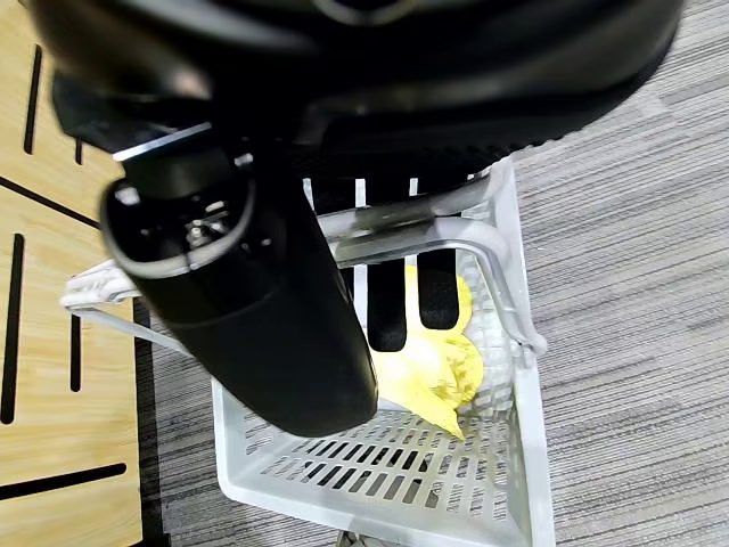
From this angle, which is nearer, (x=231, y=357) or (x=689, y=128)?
(x=231, y=357)

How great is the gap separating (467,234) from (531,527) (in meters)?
0.218

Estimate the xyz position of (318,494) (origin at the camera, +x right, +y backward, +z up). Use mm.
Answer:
(-38, -289, -177)

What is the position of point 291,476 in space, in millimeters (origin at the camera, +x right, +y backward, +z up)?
(-66, -311, -175)

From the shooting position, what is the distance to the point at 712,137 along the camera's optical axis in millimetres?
589

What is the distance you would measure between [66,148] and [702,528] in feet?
3.959

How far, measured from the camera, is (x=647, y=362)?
511mm

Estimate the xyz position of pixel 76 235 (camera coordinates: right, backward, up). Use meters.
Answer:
(-0.516, -0.612, 0.089)

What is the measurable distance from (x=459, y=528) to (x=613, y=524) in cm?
39.0

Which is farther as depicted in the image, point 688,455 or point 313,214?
point 688,455

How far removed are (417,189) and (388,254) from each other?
2.0 centimetres

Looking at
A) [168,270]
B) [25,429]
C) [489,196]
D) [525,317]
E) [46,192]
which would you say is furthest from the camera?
[46,192]

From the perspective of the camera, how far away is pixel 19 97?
601 millimetres

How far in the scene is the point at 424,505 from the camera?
0.261 metres

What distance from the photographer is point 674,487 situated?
45.8 cm

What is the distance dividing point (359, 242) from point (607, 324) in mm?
590

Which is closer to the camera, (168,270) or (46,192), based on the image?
(168,270)

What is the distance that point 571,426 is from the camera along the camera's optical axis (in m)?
0.511

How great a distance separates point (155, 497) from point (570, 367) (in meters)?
0.752

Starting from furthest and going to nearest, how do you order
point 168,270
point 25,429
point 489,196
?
point 25,429, point 489,196, point 168,270

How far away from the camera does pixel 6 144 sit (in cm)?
54.5

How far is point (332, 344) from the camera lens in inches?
2.71

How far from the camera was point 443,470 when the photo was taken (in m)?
0.294
